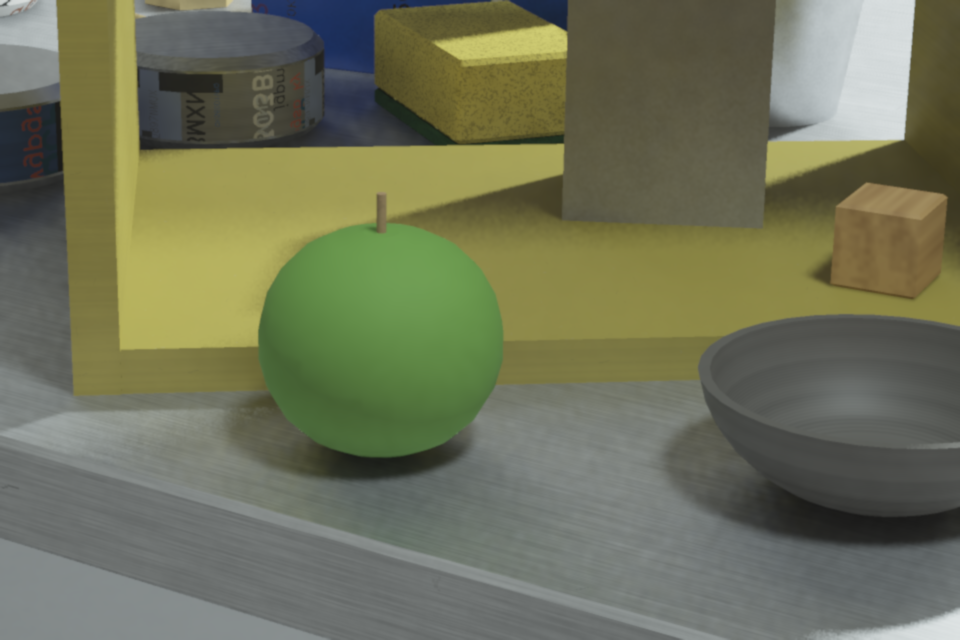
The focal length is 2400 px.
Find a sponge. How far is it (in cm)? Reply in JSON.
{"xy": [472, 73], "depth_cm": 85.8}
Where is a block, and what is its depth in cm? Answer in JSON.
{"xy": [888, 240], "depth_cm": 69.2}
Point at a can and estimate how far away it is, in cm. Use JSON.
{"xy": [227, 80], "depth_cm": 86.4}
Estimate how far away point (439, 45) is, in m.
0.877
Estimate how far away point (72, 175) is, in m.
0.628
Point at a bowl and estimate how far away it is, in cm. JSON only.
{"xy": [844, 399], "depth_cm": 62.9}
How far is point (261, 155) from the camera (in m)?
0.825
